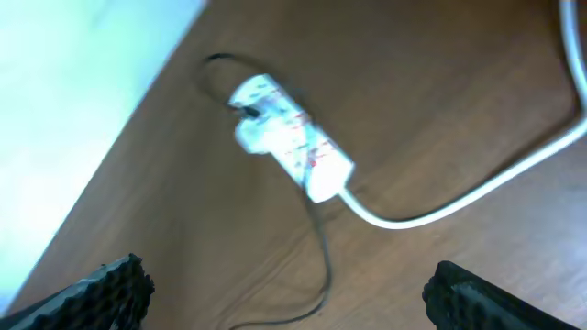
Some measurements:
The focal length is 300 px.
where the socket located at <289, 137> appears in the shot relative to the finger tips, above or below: above
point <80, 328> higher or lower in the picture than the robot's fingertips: lower
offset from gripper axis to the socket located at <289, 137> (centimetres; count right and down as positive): [-0.4, 6.3]
